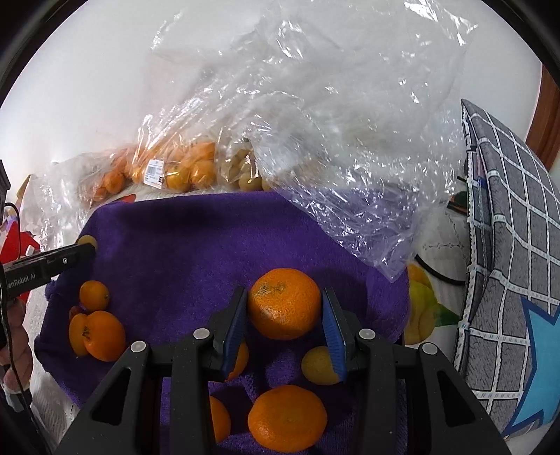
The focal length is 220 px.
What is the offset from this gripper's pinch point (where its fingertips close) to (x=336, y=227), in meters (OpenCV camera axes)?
(0.034, -0.043, 0.010)

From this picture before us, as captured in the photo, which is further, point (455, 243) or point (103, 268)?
point (103, 268)

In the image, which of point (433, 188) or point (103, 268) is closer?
point (433, 188)

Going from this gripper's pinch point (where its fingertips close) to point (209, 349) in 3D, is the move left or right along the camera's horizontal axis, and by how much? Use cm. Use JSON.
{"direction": "left", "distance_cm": 2.9}

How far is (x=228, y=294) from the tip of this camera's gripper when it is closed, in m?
0.05

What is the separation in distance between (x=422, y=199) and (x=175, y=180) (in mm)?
250

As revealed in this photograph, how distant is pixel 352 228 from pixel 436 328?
99 millimetres

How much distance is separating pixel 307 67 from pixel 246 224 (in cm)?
14.5

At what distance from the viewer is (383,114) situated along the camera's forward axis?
11.8cm

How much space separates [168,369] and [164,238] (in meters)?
0.16

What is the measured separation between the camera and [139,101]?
0.814 ft

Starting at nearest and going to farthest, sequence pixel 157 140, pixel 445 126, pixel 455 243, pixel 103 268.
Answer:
1. pixel 445 126
2. pixel 455 243
3. pixel 103 268
4. pixel 157 140

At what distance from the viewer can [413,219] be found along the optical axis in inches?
4.38

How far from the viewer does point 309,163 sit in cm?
16.2

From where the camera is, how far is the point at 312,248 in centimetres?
16.1

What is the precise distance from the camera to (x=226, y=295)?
0.494ft

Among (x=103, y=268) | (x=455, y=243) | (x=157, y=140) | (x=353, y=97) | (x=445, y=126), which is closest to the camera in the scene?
(x=445, y=126)

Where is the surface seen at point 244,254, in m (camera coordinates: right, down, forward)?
(-0.031, 0.013, 0.171)

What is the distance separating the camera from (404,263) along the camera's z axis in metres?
0.10

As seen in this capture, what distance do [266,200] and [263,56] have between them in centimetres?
16.0

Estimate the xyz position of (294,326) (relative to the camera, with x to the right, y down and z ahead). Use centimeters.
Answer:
(0.6, 4.4, 10.1)

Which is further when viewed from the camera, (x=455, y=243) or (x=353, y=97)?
(x=455, y=243)

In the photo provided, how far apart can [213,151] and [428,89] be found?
235 millimetres

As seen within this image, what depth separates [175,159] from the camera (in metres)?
0.23

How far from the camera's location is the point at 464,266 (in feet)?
0.45

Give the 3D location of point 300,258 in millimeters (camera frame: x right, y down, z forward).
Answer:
(13, 16, 161)

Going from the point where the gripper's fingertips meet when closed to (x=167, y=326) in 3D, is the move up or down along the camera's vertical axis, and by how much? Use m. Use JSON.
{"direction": "down", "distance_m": 0.032}
